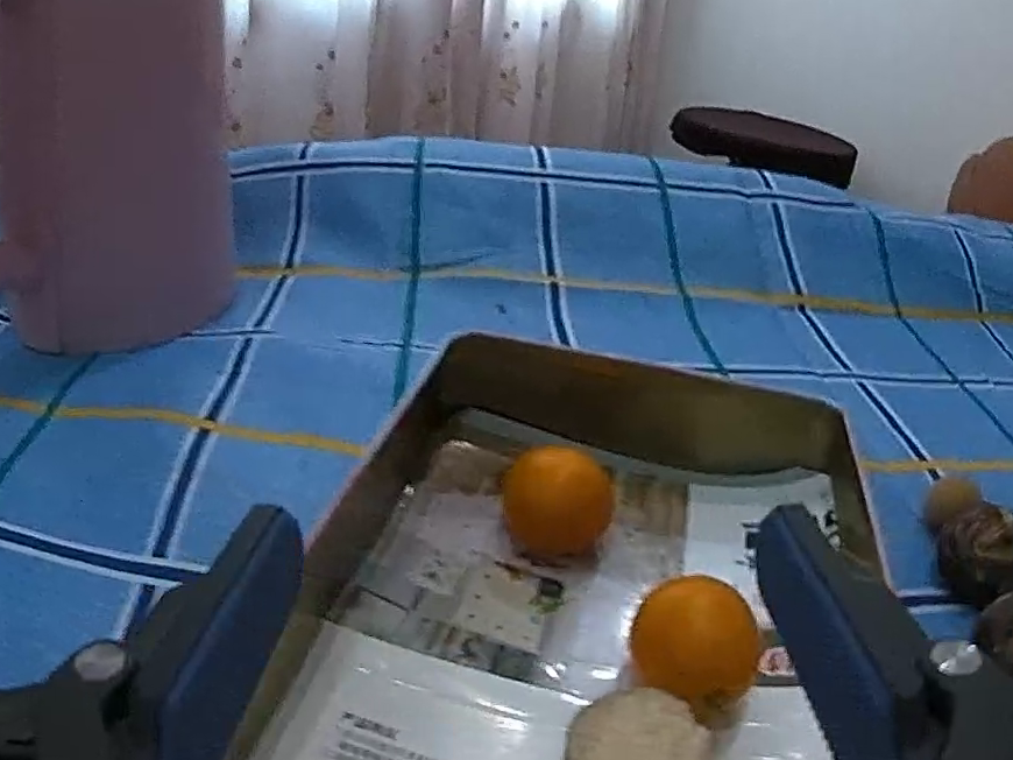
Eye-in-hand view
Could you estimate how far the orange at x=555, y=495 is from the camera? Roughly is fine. 21 centimeters
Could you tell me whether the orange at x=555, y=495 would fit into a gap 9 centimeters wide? yes
